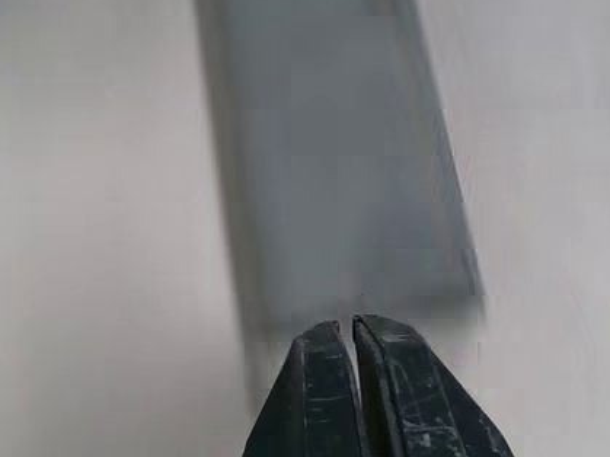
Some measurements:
Which of these two is further from the camera: the point at (222,252), the point at (393,382)?
point at (222,252)
Give the depth of the point at (290,437) relative to the camera. Report lengths in centimetres.
6.5
Estimate how far from the lens the point at (484,435) is. Report lengths in centimetres.
6.5
what is distance of the point at (466,406) to the camera
Report lengths in centimetres.
6.9
How far from the point at (393,382) is the point at (290,437), in centimetres?
1.6
What distance is the point at (399,432) from the camera at, in centimetres?
6.6
Roughly how far is the point at (399,432) from the point at (466,406) in the actual scene, in centimetres?
0.9
